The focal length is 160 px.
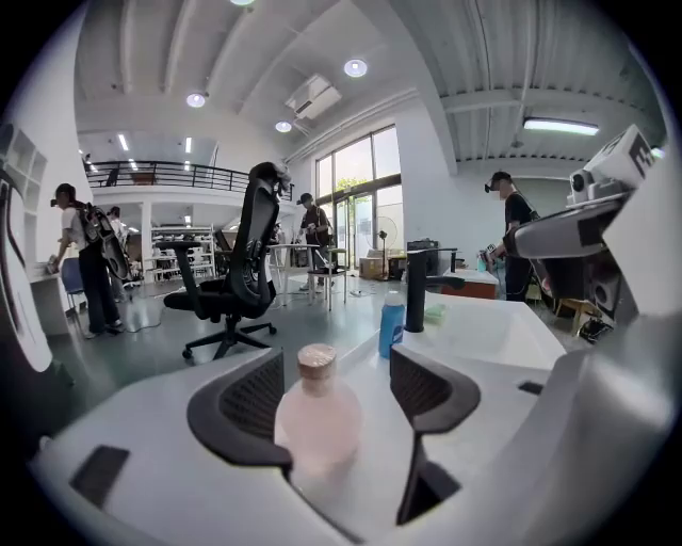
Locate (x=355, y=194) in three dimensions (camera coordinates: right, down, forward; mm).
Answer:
(487, -2514, 4977)

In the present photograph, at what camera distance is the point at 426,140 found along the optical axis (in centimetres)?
305.6

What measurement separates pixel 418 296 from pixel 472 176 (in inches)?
163.65

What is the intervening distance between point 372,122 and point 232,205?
203.99 inches

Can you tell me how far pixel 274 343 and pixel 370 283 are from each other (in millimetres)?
2673

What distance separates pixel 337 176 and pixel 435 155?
3.38 meters

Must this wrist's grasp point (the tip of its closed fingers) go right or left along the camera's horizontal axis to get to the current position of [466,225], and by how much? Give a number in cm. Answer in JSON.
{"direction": "right", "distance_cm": 274.4}

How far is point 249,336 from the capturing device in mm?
998

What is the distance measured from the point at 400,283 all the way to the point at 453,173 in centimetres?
279.1

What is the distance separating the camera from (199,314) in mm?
659

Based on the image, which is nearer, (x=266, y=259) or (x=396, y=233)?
(x=266, y=259)

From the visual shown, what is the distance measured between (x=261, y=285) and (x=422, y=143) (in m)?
4.71

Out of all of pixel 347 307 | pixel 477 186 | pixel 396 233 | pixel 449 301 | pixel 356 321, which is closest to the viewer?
pixel 449 301

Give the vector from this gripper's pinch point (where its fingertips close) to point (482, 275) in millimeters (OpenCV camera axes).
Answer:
(1121, -17, 931)

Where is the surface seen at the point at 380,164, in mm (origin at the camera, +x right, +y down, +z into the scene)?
(1216, -3204, 4258)

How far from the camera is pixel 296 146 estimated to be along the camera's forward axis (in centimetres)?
567.7

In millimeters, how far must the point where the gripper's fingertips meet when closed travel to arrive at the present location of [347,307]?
1881

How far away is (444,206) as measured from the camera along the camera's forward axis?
3163 millimetres

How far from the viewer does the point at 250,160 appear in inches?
190.56

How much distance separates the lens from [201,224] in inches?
215.12

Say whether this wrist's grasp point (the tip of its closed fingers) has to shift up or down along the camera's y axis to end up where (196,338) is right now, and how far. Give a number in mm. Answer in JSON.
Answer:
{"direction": "down", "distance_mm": 530}

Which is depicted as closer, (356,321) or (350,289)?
(356,321)

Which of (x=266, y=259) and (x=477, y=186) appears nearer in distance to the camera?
(x=266, y=259)

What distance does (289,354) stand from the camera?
981mm

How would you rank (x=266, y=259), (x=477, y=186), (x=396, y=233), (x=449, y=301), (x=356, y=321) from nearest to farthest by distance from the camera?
1. (x=449, y=301)
2. (x=266, y=259)
3. (x=356, y=321)
4. (x=477, y=186)
5. (x=396, y=233)

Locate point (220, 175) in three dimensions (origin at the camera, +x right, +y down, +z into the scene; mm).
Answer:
(-3988, -3175, 4131)

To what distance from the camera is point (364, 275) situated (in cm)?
404.2
